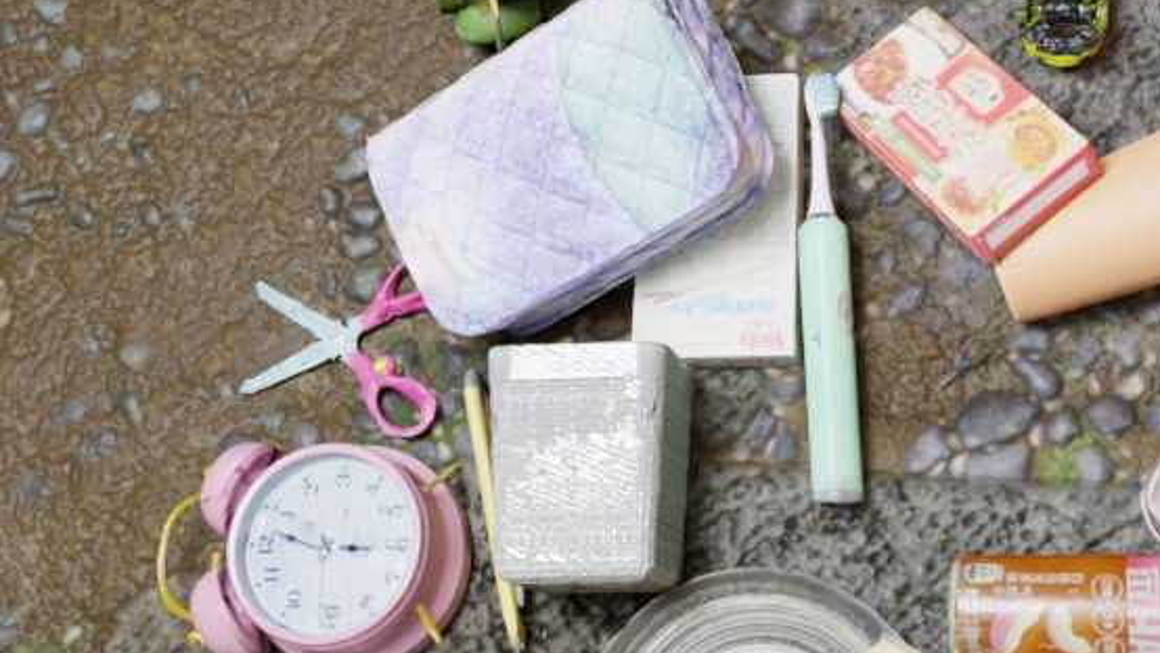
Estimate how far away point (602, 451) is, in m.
0.906
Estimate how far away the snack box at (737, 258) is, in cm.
101.1
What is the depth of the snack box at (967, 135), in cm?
97.6
